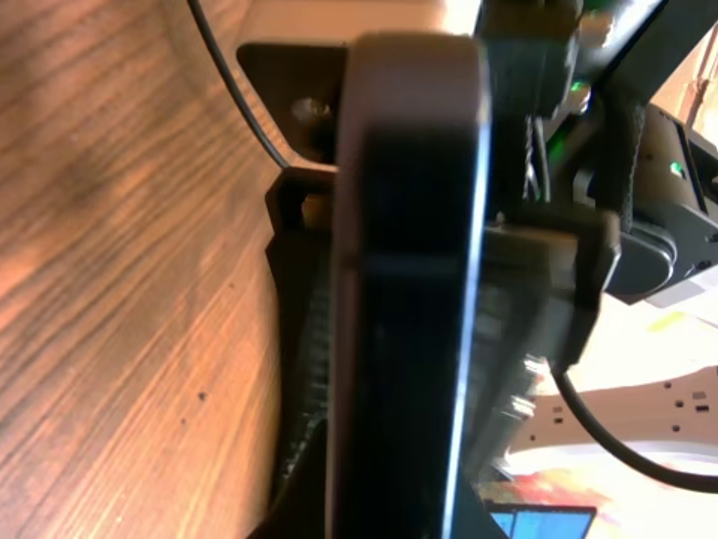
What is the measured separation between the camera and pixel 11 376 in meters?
0.145

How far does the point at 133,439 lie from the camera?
0.658 ft

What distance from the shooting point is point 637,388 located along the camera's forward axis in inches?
14.75

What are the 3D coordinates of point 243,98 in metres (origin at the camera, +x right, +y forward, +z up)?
(-0.058, 0.242, 0.085)

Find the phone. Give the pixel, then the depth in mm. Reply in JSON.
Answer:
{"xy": [412, 300], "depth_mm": 49}

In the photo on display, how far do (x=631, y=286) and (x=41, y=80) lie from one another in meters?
0.220

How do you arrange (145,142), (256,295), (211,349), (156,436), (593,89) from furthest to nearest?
(256,295) → (211,349) → (156,436) → (145,142) → (593,89)

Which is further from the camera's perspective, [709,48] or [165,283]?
[709,48]

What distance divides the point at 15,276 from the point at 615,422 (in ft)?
1.284

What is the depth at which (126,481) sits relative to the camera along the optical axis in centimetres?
19.8

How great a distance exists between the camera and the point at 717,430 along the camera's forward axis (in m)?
0.329

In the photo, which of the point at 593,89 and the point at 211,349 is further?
the point at 211,349

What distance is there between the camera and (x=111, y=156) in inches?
6.96

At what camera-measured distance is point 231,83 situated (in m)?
0.234

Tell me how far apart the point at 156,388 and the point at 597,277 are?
18.2 centimetres

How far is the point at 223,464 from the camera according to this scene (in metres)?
0.278

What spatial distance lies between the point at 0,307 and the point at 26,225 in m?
0.025

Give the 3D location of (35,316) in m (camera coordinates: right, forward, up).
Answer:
(-0.102, 0.151, -0.015)
